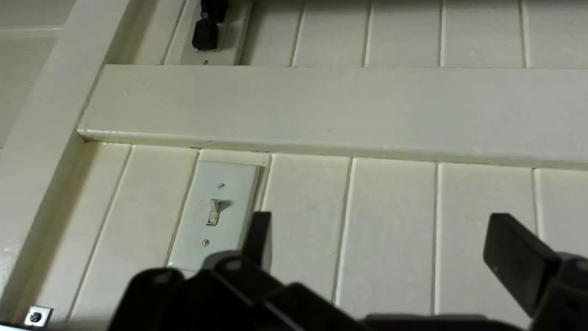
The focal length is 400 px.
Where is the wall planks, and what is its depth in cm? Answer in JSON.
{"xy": [391, 225], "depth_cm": 36.7}
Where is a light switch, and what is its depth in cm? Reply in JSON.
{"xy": [215, 211], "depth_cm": 39.6}
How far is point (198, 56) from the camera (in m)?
0.483
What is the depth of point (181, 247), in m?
0.389
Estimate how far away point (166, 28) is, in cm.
51.9
